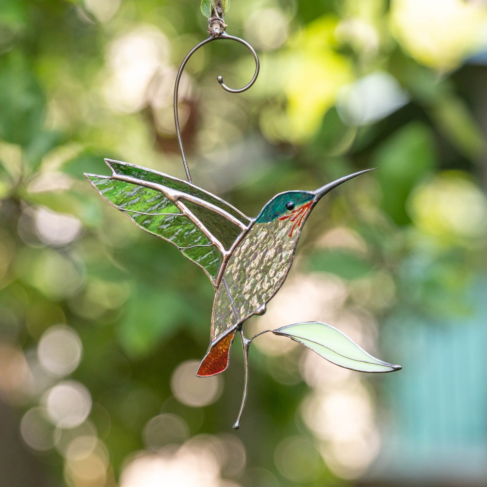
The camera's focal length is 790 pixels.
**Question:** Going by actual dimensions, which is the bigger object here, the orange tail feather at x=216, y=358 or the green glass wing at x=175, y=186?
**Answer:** green glass wing

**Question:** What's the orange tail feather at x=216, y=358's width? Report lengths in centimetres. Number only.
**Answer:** 1.2

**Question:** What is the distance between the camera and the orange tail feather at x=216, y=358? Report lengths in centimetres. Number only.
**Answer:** 41.0

